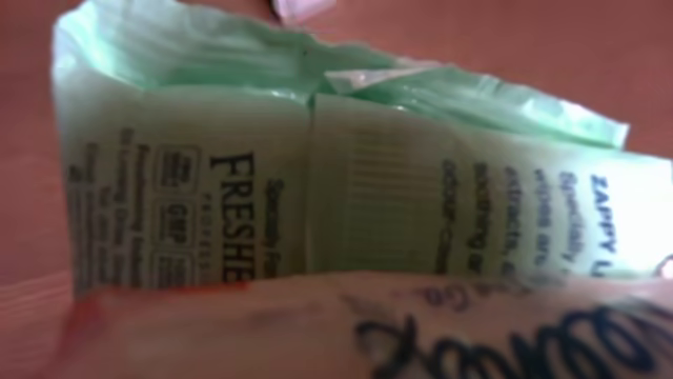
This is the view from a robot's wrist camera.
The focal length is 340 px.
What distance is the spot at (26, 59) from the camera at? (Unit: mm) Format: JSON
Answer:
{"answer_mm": 342}
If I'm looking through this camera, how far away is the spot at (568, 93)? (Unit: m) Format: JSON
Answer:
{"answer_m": 0.46}
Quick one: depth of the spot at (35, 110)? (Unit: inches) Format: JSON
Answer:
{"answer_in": 13}
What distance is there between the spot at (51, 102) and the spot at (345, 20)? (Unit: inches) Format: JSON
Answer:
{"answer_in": 13}
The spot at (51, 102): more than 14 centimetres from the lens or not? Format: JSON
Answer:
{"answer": true}
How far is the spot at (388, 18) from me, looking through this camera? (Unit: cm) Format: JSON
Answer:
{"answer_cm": 42}
